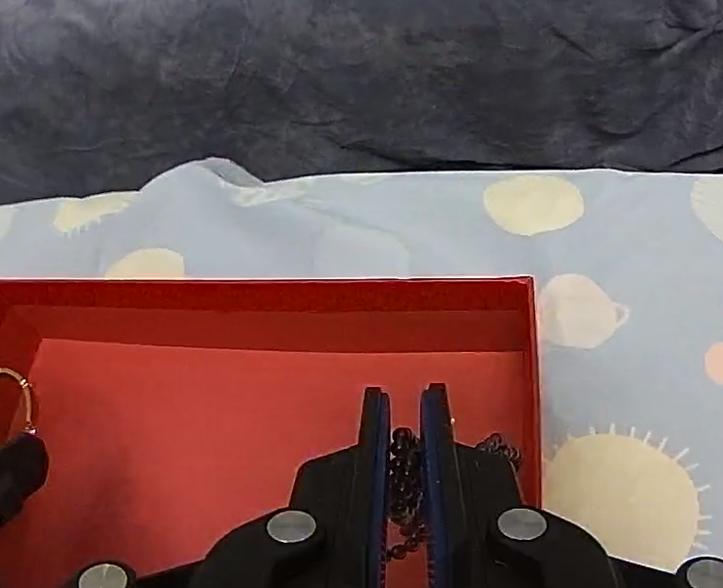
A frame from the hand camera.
Question: am i right that the surface at (19, 394) is further from camera than the surface at (717, 404)
Options: No | Yes
Answer: Yes

Question: Of the surface at (372, 320) and the surface at (64, 316), which sits deeper in the scene?
Options: the surface at (64, 316) | the surface at (372, 320)
Answer: the surface at (64, 316)

Question: Tell me how far it is between the surface at (717, 404) and the surface at (372, 320).
Options: 0.065 m | 0.137 m
Answer: 0.137 m

Question: Depth reading at the surface at (329, 170)?
Options: 4.546 m | 1.421 m | 2.542 m | 0.795 m
Answer: 0.795 m

